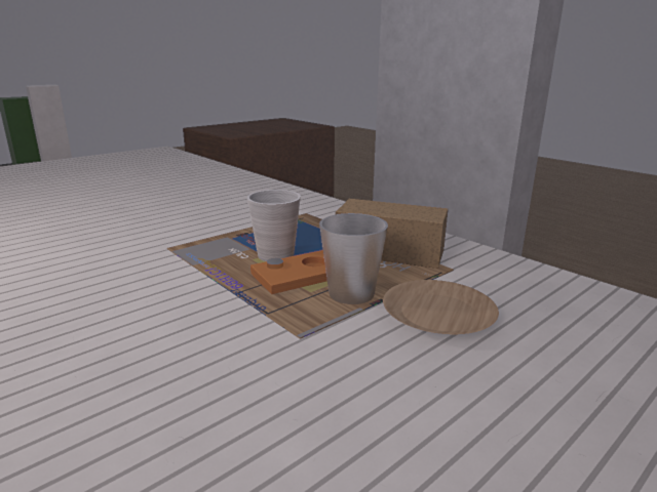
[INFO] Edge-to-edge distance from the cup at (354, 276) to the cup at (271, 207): 8.8 cm
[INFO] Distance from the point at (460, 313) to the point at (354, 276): 13.4 cm
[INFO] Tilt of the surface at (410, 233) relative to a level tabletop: 90 degrees
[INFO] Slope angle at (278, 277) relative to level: 1 degree
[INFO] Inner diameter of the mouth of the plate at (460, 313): 13.3 cm
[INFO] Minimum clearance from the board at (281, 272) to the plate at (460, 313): 8.0 cm
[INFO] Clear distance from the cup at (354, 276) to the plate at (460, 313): 1.6 cm
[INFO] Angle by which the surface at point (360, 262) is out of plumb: 8 degrees
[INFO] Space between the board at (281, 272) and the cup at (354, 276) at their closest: 1.6 cm
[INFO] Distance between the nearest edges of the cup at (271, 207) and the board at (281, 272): 1.5 cm
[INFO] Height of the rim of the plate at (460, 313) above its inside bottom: 1.0 cm
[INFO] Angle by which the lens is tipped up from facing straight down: 68 degrees
